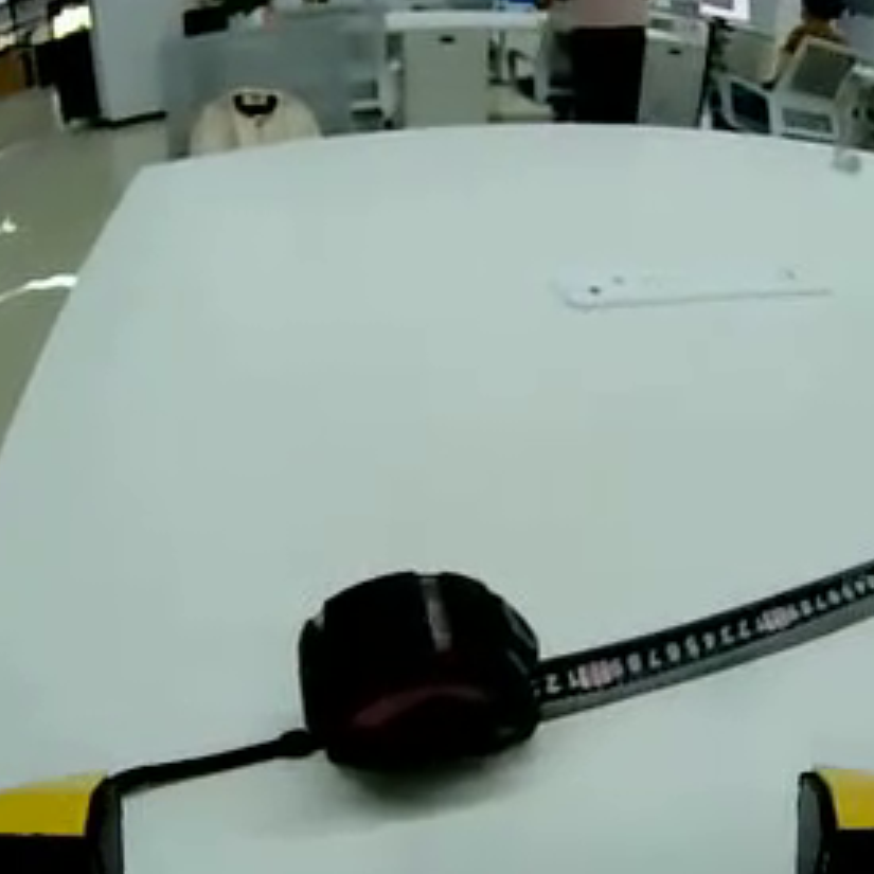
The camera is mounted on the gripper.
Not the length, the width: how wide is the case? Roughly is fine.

~86 millimetres

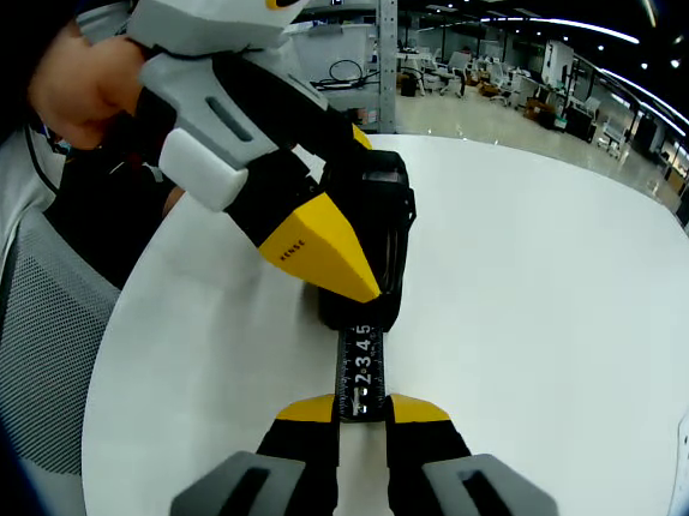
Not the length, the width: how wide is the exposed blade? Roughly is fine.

~23 millimetres

